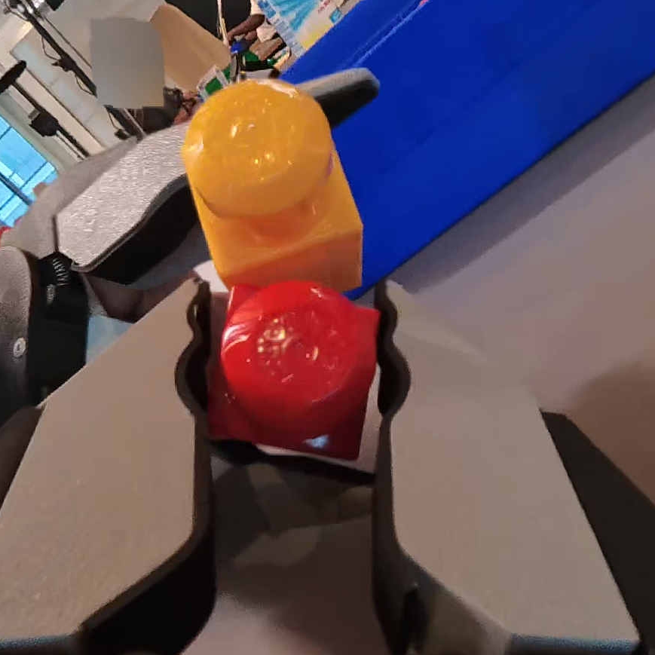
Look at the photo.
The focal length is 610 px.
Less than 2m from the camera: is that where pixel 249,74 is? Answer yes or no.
yes
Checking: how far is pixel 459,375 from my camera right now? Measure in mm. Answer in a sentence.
The camera is separated from pixel 459,375 by 103mm.
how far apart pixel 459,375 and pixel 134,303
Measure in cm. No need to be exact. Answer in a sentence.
A straight line from pixel 459,375 to pixel 134,303 would be 13cm long.
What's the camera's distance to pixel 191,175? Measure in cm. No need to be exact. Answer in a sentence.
The camera is separated from pixel 191,175 by 11cm.
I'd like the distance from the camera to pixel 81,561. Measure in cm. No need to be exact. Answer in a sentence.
Pixel 81,561 lies at roughly 7cm from the camera.
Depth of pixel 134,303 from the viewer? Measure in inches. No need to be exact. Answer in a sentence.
Pixel 134,303 is at a depth of 8in.
